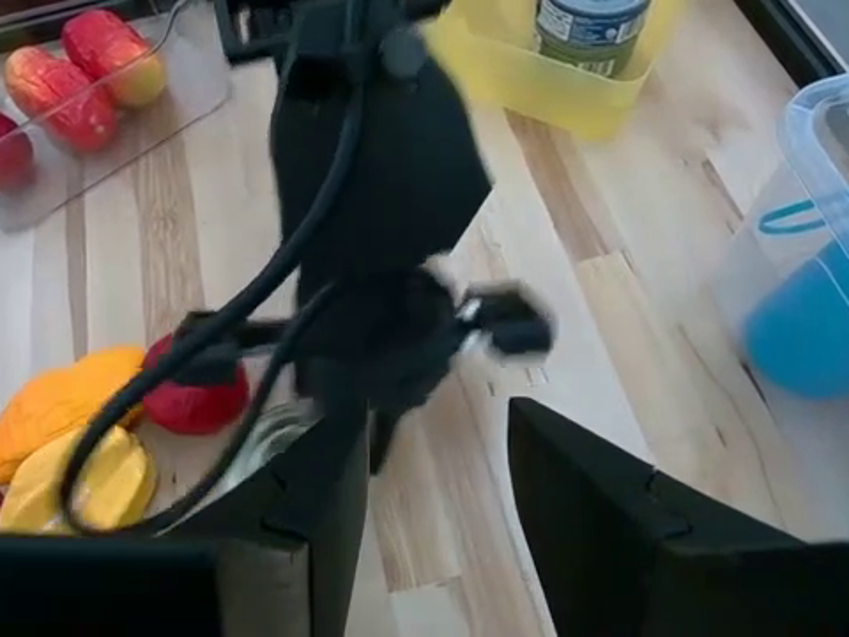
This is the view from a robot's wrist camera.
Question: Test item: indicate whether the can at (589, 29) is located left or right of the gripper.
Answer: right

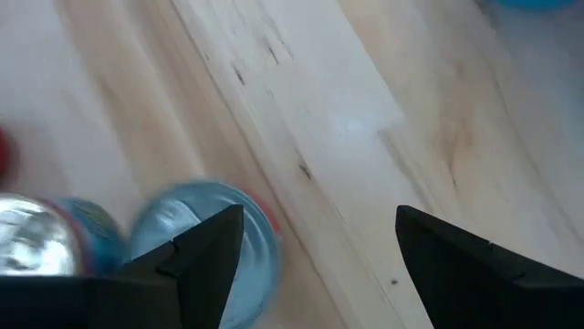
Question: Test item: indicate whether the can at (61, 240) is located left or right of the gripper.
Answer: left

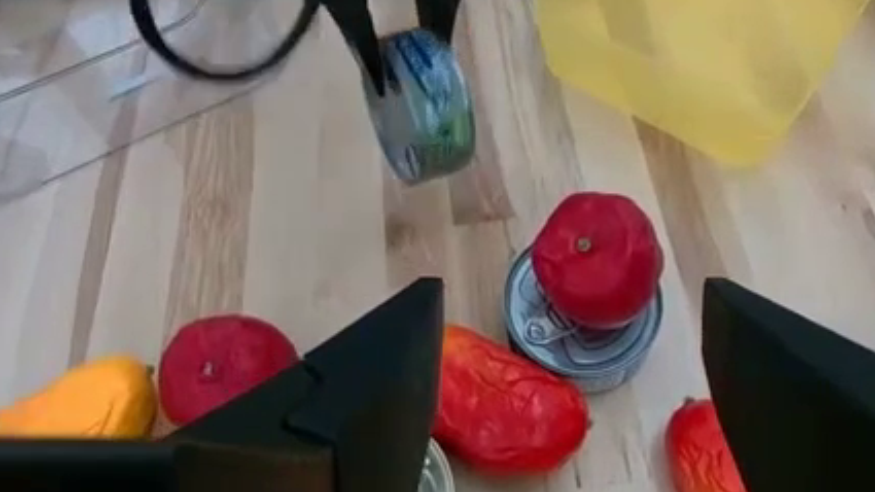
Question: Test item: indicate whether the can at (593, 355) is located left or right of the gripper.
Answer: right

